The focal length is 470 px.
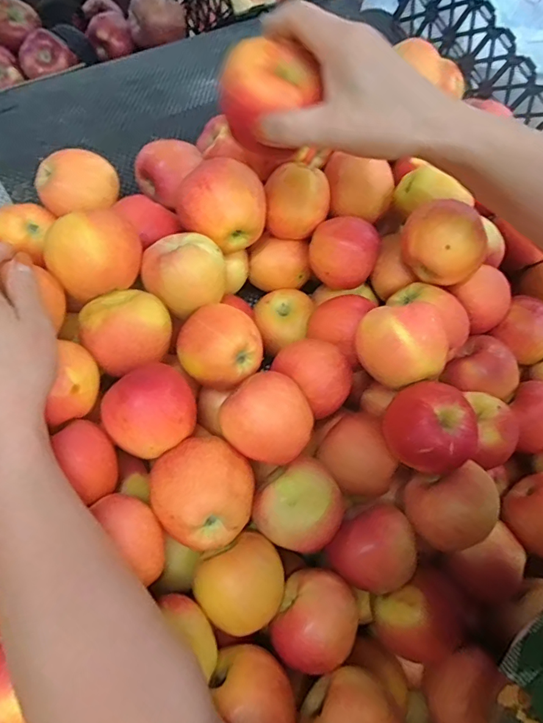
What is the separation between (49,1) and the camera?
2.118 m

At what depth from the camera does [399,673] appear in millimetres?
366

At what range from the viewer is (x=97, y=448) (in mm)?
336

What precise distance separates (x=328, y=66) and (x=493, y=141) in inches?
4.41

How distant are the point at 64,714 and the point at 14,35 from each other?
33.46 inches

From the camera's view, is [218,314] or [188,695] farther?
[218,314]

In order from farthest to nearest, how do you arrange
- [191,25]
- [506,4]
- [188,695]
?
[191,25]
[506,4]
[188,695]

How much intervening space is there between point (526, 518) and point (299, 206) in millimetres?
331

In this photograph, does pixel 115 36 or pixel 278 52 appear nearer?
pixel 278 52

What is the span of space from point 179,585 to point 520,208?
0.364 meters

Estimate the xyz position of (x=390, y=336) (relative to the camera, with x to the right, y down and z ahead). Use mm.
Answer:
(90, -19, 355)

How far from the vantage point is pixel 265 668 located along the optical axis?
0.313 meters

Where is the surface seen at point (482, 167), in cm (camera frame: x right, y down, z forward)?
(13.5, -12.4, 30.1)

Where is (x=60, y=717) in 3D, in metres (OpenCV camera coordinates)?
(-0.101, 0.170, 0.224)

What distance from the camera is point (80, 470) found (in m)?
0.316

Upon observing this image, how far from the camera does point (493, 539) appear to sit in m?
0.373

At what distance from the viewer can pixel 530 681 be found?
27.1 cm

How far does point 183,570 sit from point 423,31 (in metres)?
0.735

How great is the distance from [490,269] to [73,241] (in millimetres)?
374

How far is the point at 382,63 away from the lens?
283 millimetres

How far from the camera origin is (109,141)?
1.718ft

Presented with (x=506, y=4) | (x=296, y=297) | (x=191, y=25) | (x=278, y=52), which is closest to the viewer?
(x=278, y=52)

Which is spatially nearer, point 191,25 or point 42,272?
point 42,272
